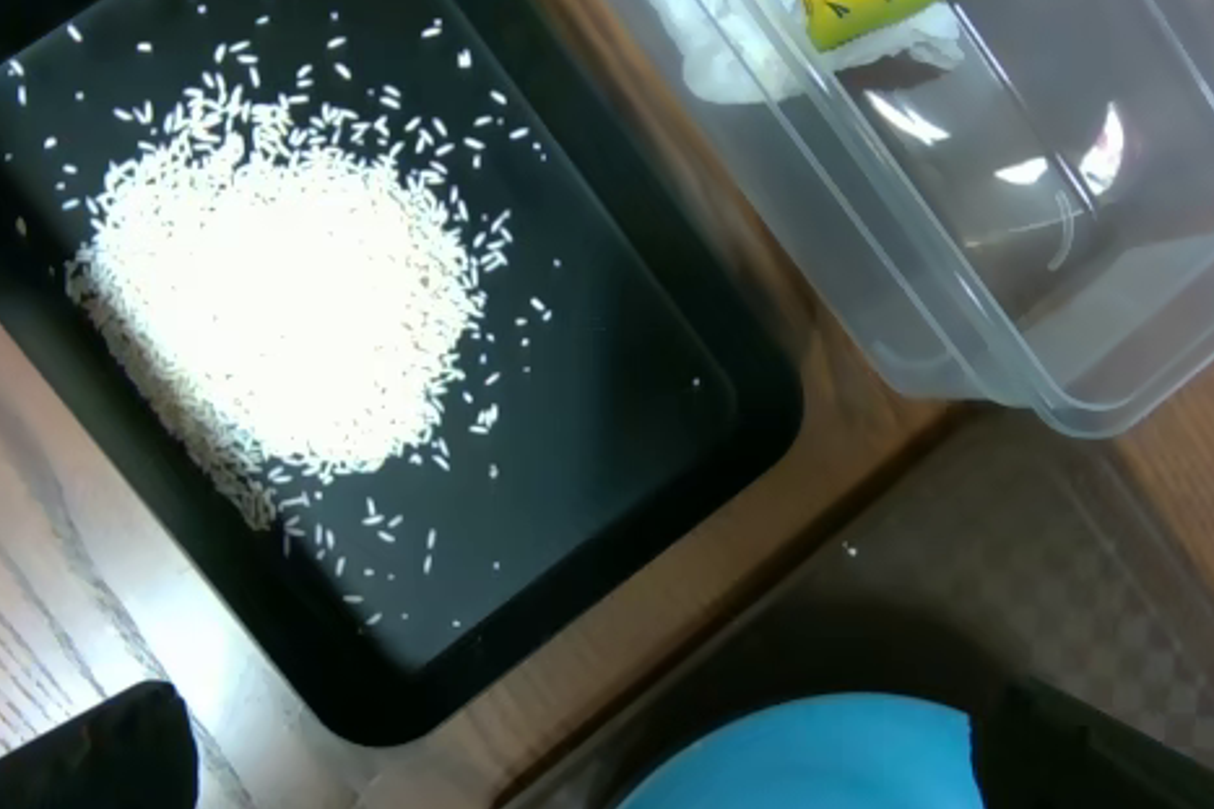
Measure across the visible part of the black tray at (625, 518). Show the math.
Actual size ≈ 20.6 cm
Edges: (78, 417), (558, 44)
Size in pixels = √((558 − 78)² + (417 − 44)²) = 608 px
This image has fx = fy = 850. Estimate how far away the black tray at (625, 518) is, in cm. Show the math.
Depth = focal length × actual size ÷ size in pixels = 850 × 20.6 ÷ 608 = 28.8 cm
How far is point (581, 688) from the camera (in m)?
0.30
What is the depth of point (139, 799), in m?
0.08
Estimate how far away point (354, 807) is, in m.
0.29
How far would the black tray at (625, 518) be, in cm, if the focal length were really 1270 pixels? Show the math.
Depth = focal length × actual size ÷ size in pixels = 1270 × 20.6 ÷ 608 = 43.0 cm
